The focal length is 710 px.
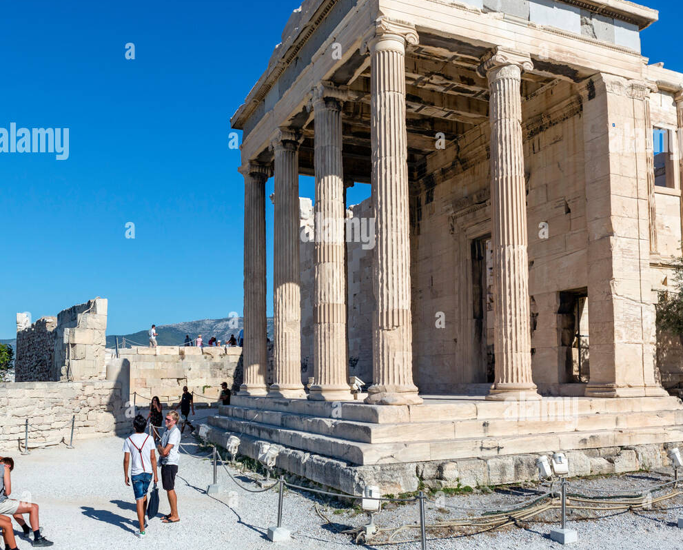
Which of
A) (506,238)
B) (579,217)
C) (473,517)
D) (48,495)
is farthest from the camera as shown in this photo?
(579,217)

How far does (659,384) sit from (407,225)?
687cm

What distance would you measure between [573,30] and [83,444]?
15372 mm

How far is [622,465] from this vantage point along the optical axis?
469 inches

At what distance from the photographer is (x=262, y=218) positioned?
20.2 meters

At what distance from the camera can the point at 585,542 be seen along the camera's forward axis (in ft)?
25.1

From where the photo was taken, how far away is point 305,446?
12.1m

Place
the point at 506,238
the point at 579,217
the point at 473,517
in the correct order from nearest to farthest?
1. the point at 473,517
2. the point at 506,238
3. the point at 579,217

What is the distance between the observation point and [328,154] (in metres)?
15.1

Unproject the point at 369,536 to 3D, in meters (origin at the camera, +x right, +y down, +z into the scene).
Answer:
(0.31, 2.88, 7.84)

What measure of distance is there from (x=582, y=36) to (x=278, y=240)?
840cm

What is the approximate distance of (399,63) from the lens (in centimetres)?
1288

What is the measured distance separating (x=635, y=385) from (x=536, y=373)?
10.1 feet

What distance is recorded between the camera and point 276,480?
38.6ft

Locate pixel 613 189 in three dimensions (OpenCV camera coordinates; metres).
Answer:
(5.72, -1.79, 14.84)

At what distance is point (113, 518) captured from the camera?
941 centimetres

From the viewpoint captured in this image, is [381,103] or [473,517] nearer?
[473,517]

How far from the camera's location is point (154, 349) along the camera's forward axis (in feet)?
89.4

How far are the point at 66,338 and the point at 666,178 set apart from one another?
19.3 m

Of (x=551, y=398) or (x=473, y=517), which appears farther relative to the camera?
(x=551, y=398)

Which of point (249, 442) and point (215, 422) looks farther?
point (215, 422)

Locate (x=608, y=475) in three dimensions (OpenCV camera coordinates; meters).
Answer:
(4.38, 3.28, 11.65)

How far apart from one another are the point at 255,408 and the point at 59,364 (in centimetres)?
980
